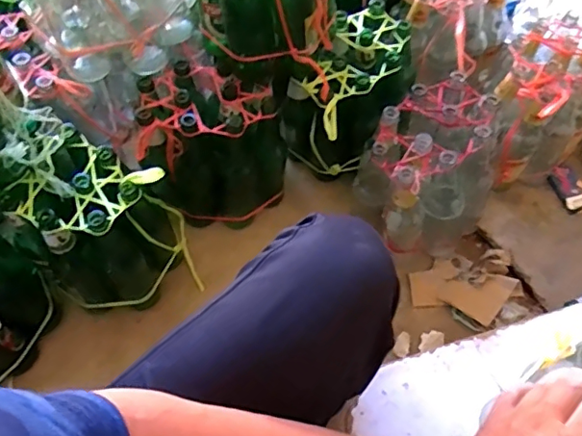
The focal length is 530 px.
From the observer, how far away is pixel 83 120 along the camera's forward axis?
976 mm

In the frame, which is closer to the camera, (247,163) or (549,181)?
(247,163)

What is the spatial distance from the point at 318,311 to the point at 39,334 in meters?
0.636

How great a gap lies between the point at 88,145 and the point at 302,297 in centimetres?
51.1

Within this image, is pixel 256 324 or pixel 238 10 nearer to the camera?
pixel 256 324

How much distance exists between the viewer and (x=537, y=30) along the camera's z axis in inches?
36.95

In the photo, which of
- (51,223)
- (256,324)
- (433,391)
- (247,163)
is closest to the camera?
(256,324)

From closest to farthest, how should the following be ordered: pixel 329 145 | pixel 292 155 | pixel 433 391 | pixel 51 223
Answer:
1. pixel 433 391
2. pixel 51 223
3. pixel 329 145
4. pixel 292 155

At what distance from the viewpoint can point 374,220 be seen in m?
0.922

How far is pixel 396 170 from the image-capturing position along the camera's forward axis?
80.2 centimetres

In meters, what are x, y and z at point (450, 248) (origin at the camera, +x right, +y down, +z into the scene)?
(0.290, 0.056, 0.961)

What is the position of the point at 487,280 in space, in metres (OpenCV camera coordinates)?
(0.356, 0.113, 0.957)

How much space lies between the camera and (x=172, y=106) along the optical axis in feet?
2.798

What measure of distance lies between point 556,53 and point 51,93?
84.6cm

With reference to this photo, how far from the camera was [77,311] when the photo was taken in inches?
35.31

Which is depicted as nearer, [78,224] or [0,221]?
[78,224]

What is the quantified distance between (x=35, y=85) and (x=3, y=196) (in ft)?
0.678

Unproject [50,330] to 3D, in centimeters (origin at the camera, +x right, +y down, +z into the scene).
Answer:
(-39.3, 18.4, 88.5)

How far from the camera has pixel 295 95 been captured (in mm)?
911

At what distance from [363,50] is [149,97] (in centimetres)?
36.3

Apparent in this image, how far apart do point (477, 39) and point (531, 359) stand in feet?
2.105

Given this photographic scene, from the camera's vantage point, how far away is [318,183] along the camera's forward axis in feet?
3.432

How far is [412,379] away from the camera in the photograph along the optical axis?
0.644m
